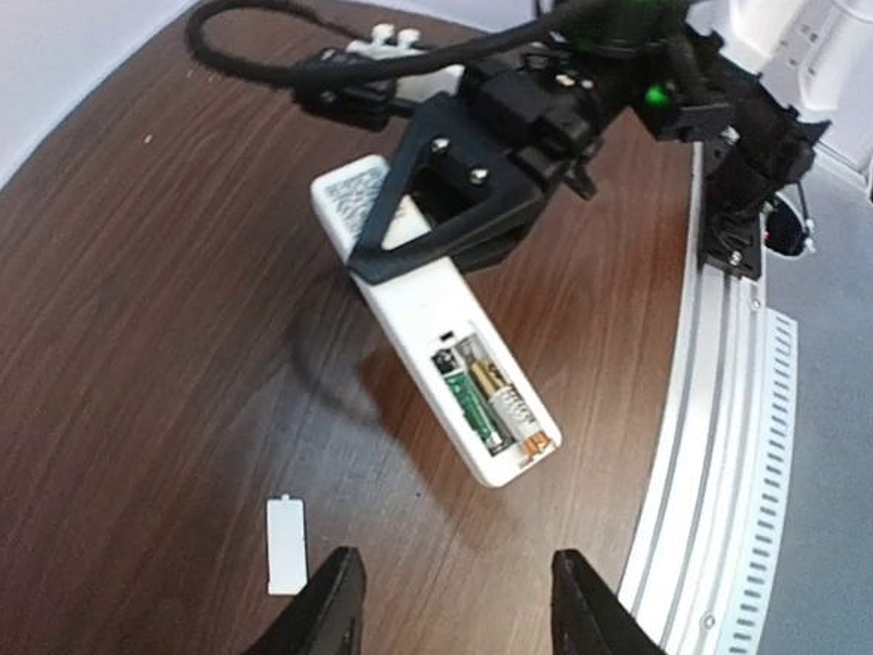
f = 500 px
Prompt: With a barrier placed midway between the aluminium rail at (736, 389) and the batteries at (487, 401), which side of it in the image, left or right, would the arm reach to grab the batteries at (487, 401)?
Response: Left.

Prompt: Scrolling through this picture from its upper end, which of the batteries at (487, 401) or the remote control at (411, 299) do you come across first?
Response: The remote control.

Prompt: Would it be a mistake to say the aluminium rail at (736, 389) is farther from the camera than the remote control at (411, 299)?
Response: No.

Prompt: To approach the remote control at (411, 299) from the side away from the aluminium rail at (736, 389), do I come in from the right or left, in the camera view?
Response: Left.

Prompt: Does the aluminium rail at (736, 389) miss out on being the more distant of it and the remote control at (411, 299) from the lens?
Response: No.

